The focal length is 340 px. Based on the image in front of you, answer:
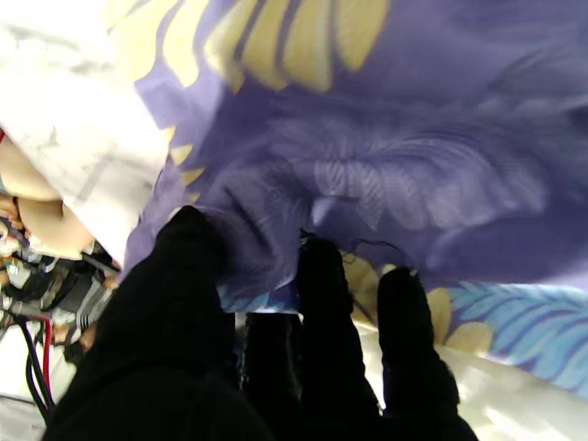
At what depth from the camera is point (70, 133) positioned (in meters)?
0.211

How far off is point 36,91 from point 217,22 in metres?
0.148

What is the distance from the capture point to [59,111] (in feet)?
0.629

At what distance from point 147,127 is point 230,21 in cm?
10.4

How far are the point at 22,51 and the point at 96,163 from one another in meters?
0.099

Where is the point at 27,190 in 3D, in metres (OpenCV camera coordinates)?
(-0.747, -0.086, 0.897)

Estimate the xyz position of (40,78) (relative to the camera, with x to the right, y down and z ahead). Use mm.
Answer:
(-131, -73, 167)

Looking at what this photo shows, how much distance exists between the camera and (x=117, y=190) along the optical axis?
0.917 feet

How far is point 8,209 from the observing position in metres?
0.984

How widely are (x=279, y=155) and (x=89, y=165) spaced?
20.8 centimetres

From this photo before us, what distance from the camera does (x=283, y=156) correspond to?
107 mm

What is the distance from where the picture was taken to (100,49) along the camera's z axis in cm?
13.7

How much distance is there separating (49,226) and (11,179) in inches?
6.43

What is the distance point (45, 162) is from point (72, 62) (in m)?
0.162

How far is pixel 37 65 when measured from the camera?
6.26 inches

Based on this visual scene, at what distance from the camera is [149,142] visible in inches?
7.61

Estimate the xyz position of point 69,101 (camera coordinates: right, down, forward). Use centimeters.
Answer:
(-12.3, -6.5, 17.9)

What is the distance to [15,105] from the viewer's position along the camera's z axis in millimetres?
199
